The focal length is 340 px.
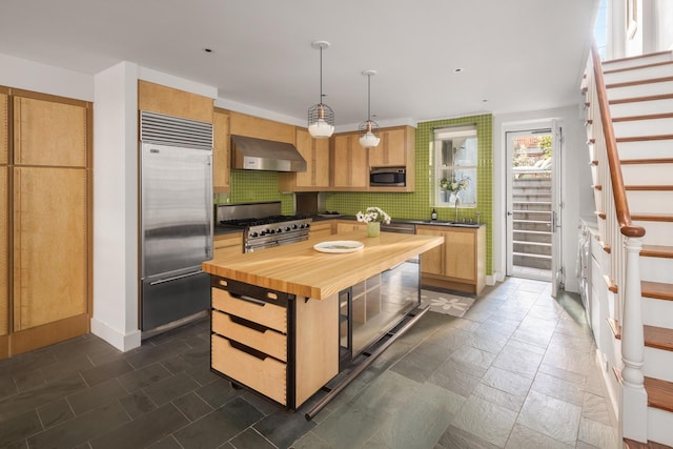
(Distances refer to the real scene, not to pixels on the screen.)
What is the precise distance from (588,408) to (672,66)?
3.01 meters

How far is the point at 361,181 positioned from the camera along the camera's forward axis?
5.79m

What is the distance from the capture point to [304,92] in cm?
400

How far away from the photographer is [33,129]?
3004 millimetres

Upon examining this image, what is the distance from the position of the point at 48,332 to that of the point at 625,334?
432 centimetres

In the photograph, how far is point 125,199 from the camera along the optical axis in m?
3.02

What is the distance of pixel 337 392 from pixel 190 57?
293 centimetres

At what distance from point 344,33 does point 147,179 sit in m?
2.13

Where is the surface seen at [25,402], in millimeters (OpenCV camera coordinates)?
(-2043, 1168, 2258)

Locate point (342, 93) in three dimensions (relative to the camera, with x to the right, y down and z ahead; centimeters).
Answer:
(7, -156, 408)

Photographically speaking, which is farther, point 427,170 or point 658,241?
point 427,170

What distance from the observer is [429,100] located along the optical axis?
4.42 metres

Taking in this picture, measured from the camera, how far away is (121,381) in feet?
8.26

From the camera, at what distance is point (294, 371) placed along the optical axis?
6.42ft

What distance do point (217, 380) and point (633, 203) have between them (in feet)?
10.6

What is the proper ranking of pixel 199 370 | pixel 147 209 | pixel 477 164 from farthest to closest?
pixel 477 164
pixel 147 209
pixel 199 370

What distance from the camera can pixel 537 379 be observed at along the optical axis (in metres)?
2.52

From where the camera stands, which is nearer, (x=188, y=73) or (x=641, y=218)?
(x=641, y=218)

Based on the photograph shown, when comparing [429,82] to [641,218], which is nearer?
[641,218]

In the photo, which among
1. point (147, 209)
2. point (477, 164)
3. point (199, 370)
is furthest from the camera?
point (477, 164)

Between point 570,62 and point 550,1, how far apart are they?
1.28 m

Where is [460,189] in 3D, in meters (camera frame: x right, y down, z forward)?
(1.94, -0.54, 5.38)

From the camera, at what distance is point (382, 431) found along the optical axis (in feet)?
6.46
